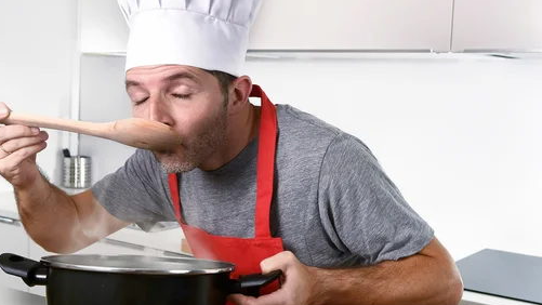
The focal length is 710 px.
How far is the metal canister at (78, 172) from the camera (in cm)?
294.3
